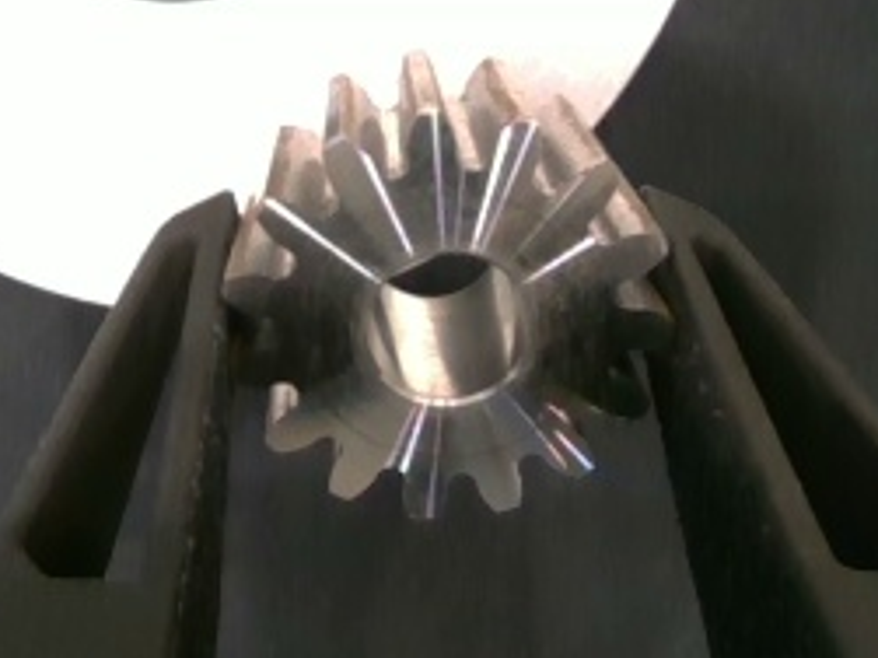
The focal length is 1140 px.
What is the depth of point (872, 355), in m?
0.161
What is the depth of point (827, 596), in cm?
7.4
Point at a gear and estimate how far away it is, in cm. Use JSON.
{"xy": [445, 246], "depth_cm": 10.4}
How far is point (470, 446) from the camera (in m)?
0.111
